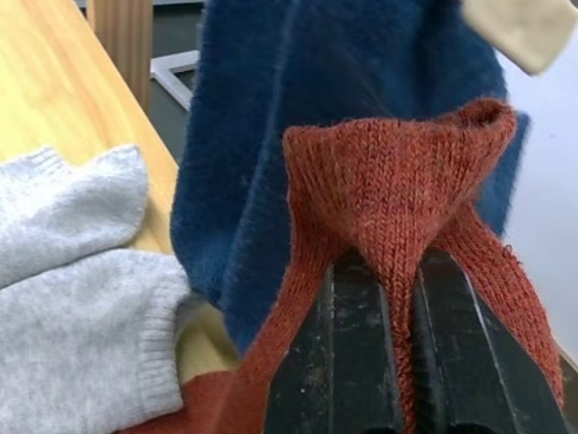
1. What's the distance to the spot at 22,287 from the camera position?
Roughly 0.247 metres from the viewpoint.
2. What's the distance to the rust red sock at pixel 401,176 from the camera position?
Roughly 0.087 metres from the viewpoint.
3. What's the distance to the spot at 408,164 from the camera position?
Roughly 0.088 metres from the viewpoint.
4. What's the distance to the spot at 167,250 from the camera position?
Roughly 0.282 metres from the viewpoint.
5. What's the distance to the spot at 420,383 from the camera position?
Roughly 0.067 metres from the viewpoint.
6. What's the distance to the spot at 387,276 from the camera position?
Roughly 0.078 metres from the viewpoint.
